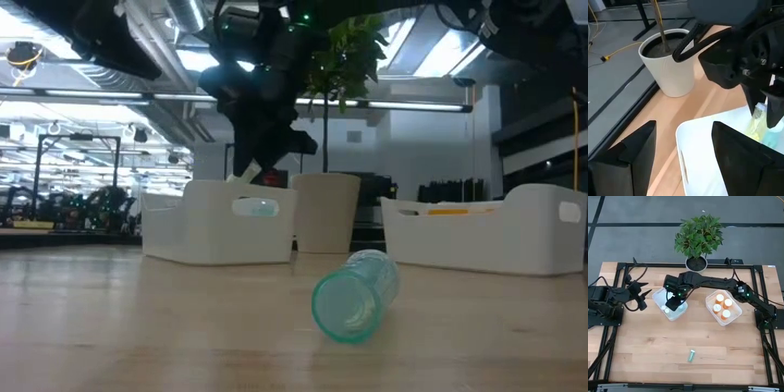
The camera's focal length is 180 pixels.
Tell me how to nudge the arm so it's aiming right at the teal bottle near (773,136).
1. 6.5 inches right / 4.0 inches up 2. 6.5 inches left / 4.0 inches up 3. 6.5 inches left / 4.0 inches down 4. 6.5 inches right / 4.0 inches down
4
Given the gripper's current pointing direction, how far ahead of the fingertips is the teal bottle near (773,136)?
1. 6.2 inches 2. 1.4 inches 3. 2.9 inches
1
